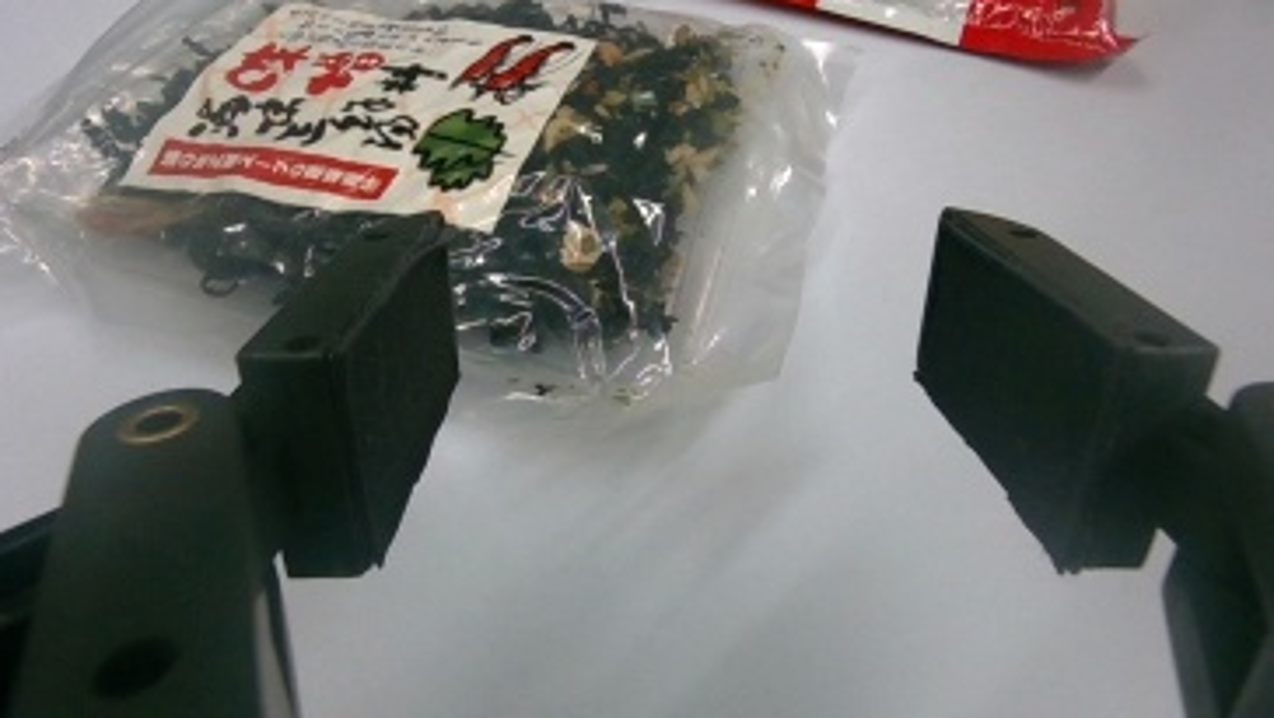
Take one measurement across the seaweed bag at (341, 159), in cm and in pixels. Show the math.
Real span ≈ 25.3 cm
Endpoints: (41, 106), (802, 242)
Apparent span = sqrt((802 - 41)^2 + (242 - 106)^2) = 773 px
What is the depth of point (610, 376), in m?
0.182
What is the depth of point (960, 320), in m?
0.099
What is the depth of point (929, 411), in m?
0.198
